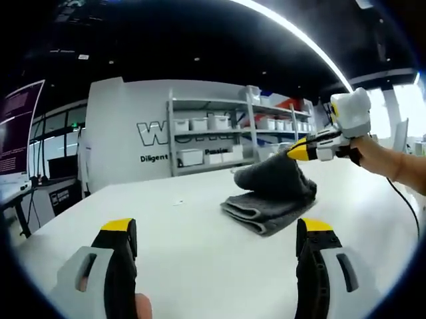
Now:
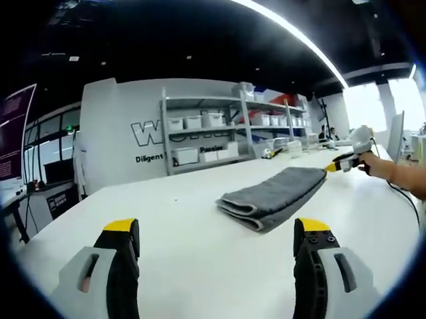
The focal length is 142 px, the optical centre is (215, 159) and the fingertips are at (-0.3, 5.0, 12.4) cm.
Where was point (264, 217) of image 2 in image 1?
[267, 221]
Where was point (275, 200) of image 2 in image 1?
[278, 205]
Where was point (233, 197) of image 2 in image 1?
[237, 201]
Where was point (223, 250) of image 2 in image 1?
[227, 251]
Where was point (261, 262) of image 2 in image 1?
[263, 263]
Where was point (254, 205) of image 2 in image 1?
[258, 209]
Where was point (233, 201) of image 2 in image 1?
[237, 205]
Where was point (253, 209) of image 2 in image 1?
[256, 213]
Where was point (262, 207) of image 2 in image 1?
[265, 212]
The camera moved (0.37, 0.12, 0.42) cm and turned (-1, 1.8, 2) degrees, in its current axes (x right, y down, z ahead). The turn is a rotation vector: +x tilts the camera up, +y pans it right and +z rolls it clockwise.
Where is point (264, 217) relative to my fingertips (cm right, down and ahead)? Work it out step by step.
In image 1: (267, 221)
Lens distortion: too large to triangulate
Estimated depth: about 21.6 cm
Right of the camera: about 8.2 cm
Down from the camera: about 10.0 cm
Offset = (right, down, depth) - fingertips = (8.2, 10.0, 21.6) - (-0.3, 5.0, 12.4) = (8.5, 5.0, 9.2) cm
Between the fingers? no
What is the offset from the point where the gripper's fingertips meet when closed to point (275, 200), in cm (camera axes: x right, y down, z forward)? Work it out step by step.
In image 1: (278, 205)
Lens distortion: too large to triangulate
Estimated depth: about 25.6 cm
Right of the camera: about 11.9 cm
Down from the camera: about 8.2 cm
Offset = (right, down, depth) - fingertips = (11.9, 8.2, 25.6) - (-0.3, 5.0, 12.4) = (12.2, 3.2, 13.2) cm
Between the fingers? no
